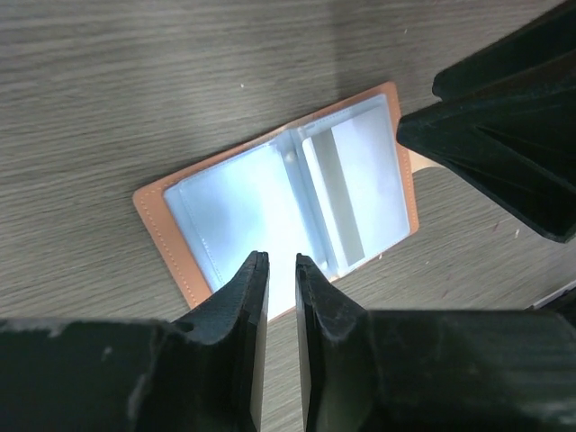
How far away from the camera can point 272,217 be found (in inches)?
7.51

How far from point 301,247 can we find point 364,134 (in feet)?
0.242

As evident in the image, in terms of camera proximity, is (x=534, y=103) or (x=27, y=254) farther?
(x=27, y=254)

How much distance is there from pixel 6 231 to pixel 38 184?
0.93 inches

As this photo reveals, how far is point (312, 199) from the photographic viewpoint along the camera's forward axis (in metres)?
0.198

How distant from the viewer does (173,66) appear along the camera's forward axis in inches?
6.15

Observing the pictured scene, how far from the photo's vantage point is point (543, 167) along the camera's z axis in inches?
4.88

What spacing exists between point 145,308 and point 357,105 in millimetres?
156

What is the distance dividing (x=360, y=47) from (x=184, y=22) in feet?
0.313

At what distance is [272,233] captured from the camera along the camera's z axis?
19.4cm

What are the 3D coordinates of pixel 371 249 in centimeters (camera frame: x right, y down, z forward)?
(5.2, 2.0, 22.3)

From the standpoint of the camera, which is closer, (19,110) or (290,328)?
(19,110)

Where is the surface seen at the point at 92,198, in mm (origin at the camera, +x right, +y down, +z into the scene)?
(-87, -9, 156)

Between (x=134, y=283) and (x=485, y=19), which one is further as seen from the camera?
(x=485, y=19)

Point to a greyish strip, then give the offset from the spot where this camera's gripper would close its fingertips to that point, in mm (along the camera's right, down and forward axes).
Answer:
[344,201], offset (35, -28, 56)

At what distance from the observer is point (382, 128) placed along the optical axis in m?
0.206

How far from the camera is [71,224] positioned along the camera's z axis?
15.5 centimetres

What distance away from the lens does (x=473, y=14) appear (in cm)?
22.5
